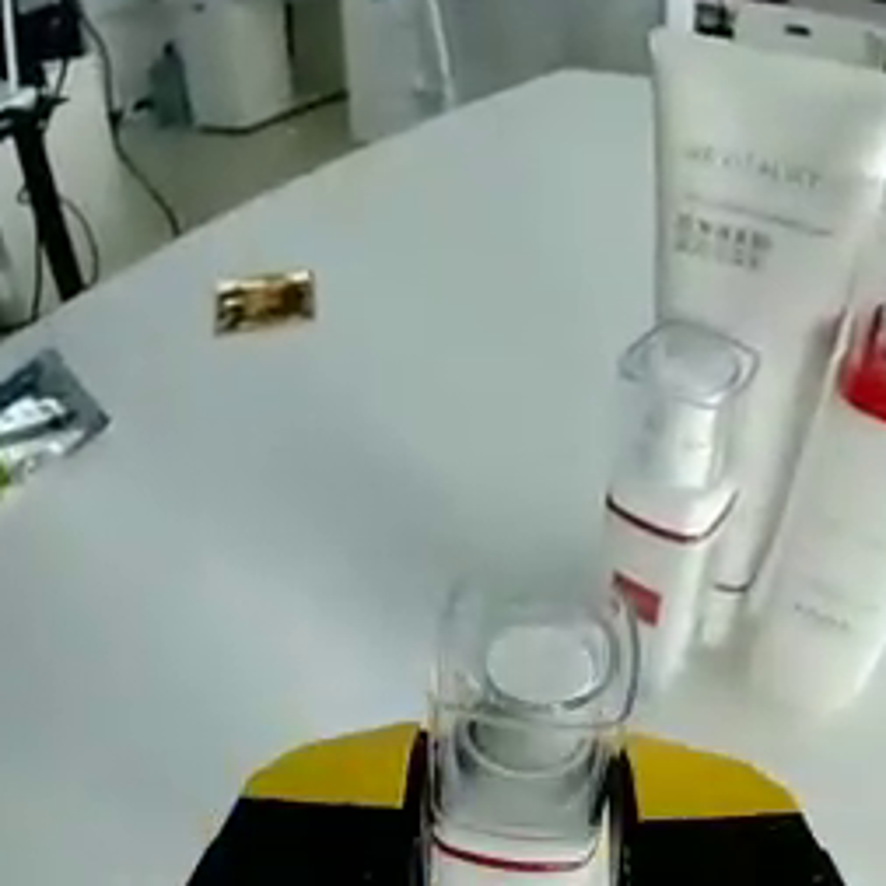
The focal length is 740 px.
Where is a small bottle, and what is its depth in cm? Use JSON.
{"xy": [681, 376], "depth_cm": 16.2}
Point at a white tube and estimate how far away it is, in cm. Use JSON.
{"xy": [775, 141], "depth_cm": 14.7}
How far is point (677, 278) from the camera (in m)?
0.17
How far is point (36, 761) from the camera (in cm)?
19.0
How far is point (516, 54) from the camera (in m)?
1.07
